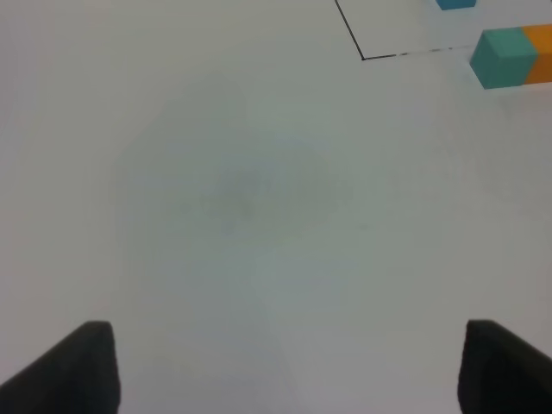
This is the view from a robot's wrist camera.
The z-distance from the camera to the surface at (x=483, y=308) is 39 cm.
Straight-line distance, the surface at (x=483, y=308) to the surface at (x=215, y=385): 20 cm.
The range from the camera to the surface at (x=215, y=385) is 34 cm.
